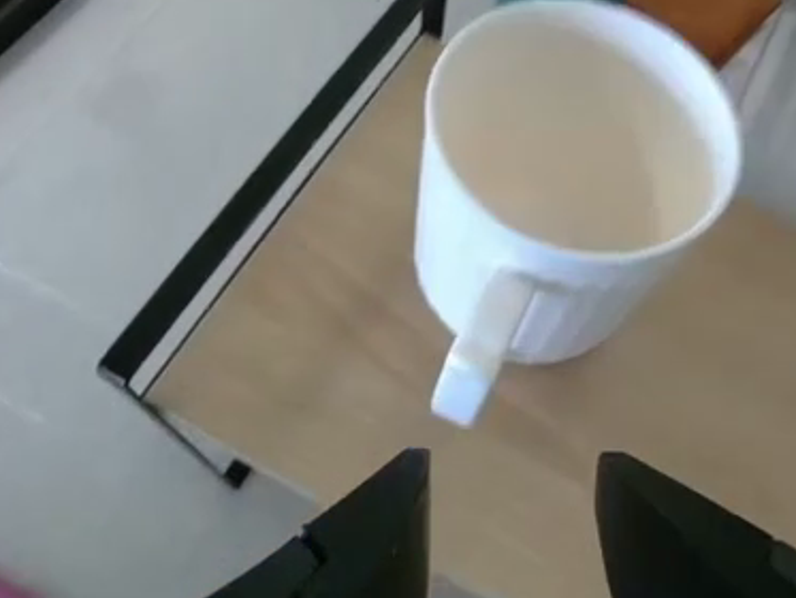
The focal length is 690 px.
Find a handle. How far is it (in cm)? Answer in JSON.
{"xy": [479, 351], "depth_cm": 17.0}
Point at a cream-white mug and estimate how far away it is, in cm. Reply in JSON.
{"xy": [564, 75], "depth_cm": 20.4}
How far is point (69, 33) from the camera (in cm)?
46.2
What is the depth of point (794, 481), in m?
0.252
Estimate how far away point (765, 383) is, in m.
0.264
